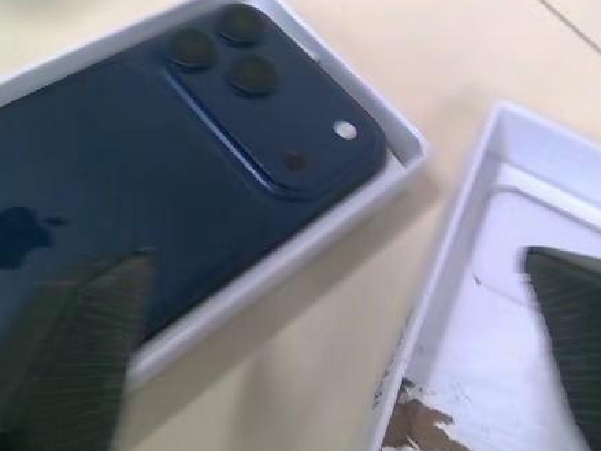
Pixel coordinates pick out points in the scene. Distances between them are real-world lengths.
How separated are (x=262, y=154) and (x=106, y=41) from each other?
0.220 ft

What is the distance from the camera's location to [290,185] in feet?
0.528

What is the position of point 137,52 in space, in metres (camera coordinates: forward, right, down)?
(0.173, -0.052, -0.055)

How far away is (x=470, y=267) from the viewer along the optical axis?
0.605ft

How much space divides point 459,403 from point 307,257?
0.206ft

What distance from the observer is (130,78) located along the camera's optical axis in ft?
0.550

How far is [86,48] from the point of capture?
170 mm

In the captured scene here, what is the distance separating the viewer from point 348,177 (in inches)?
6.70

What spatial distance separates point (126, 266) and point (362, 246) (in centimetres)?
10.7

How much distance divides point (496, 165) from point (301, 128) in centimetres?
8.3

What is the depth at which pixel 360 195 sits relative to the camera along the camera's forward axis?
6.94 inches

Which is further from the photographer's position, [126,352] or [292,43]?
[292,43]

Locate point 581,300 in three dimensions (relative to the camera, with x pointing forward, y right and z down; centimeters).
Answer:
(8.3, 4.3, 1.1)

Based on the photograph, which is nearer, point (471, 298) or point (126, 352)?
point (126, 352)

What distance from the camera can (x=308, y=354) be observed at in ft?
0.537

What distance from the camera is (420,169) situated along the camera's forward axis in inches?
7.94

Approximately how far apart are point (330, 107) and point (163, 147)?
5.6 centimetres

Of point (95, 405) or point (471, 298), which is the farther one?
point (471, 298)

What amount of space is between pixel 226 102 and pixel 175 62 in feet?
0.070

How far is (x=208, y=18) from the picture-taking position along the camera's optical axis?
0.184 m

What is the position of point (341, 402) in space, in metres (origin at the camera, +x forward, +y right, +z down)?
(0.158, 0.012, 0.052)
